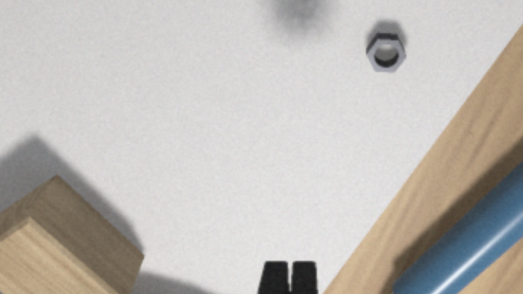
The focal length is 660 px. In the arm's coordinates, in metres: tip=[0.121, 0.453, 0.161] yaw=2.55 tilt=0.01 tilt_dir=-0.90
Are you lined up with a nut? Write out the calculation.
Nut: at (385, 64)
Where the gripper would land: (304, 144)
Offset right in the picture ≈ 0.023 m
Offset up in the picture ≈ 0.029 m
Picture right, in the arm's axes = (cos(yaw), sin(yaw)) = (cos(2.55), sin(2.55)) = (-0.830, 0.558)
Picture up, in the arm's axes = (-sin(yaw), cos(yaw)) = (-0.558, -0.830)
Move = offset right × picture right + offset up × picture up = 0.023 × (-0.830, 0.558) + 0.029 × (-0.558, -0.830) = (-0.035, -0.011) m
New position = tip + move = (0.121, 0.453) + (-0.035, -0.011) = (0.086, 0.442) m
Length of the move = √((-0.035)² + (-0.011)²) = 0.037 m
Lined up (within 0.02 m)? 0.037 ≥ 0.02, so no
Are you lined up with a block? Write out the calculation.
Block: at (56, 258)
Where the gripper would land: (304, 144)
Offset right in the picture ≈ -0.073 m
Offset up in the picture ≈ -0.025 m
Picture right, in the arm's axes = (cos(yaw), sin(yaw)) = (cos(2.55), sin(2.55)) = (-0.830, 0.558)
Picture up, in the arm's axes = (-sin(yaw), cos(yaw)) = (-0.558, -0.830)
Move = offset right × picture right + offset up × picture up = -0.073 × (-0.830, 0.558) + (-0.025) × (-0.558, -0.830) = (0.075, -0.020) m
New position = tip + move = (0.121, 0.453) + (0.075, -0.020) = (0.196, 0.433) m
Length of the move = √(0.075² + (-0.020)²) = 0.078 m
Lined up (within 0.02 m)? 0.078 ≥ 0.02, so no
